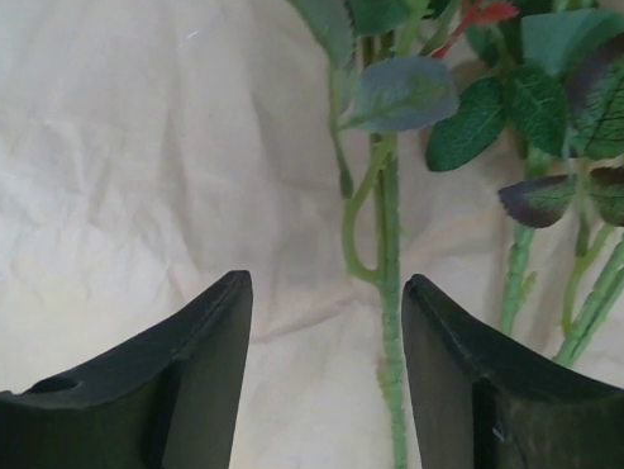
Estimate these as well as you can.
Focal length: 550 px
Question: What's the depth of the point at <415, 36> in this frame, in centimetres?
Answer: approx. 11.4 cm

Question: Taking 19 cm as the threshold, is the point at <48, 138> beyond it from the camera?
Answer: no

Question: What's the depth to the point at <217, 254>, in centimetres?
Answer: approx. 16.9 cm

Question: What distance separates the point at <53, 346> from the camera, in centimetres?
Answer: approx. 17.8 cm

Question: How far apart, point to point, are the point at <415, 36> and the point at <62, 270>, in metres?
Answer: approx. 0.122 m

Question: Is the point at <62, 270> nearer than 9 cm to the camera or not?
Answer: no

